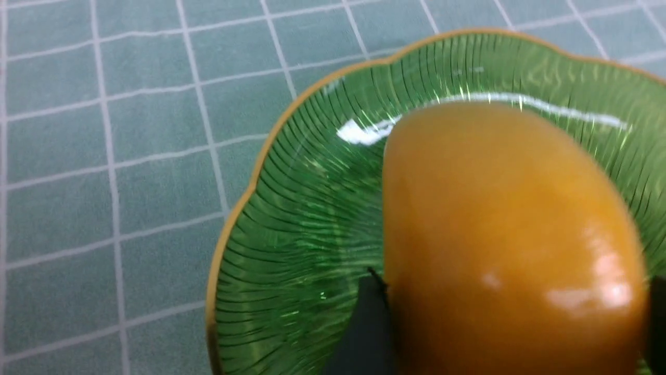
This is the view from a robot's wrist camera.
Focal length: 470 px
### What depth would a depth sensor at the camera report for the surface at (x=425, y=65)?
22.5 cm

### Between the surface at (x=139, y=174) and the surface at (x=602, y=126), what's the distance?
23.1 cm

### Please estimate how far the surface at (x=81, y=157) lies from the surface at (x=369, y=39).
17.2 cm

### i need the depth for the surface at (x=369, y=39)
28.6 cm

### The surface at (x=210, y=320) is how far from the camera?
16.1 cm

